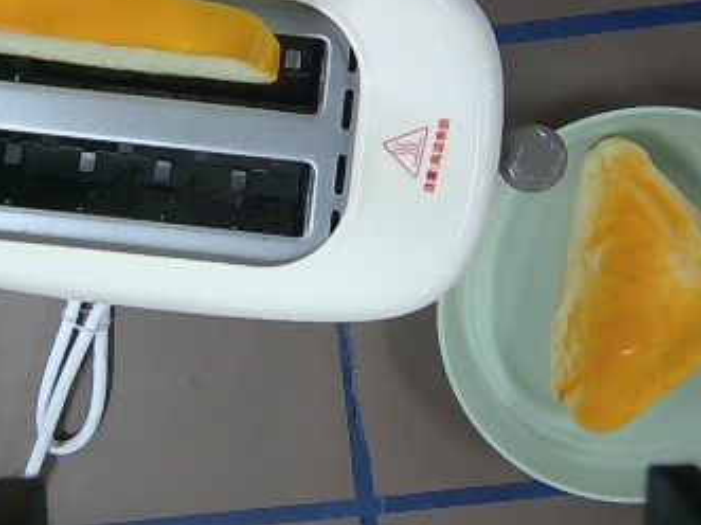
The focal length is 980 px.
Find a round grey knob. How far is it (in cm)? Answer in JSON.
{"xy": [532, 157], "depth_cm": 34.5}
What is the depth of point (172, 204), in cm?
35.5
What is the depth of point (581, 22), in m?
0.48
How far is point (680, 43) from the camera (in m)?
0.48
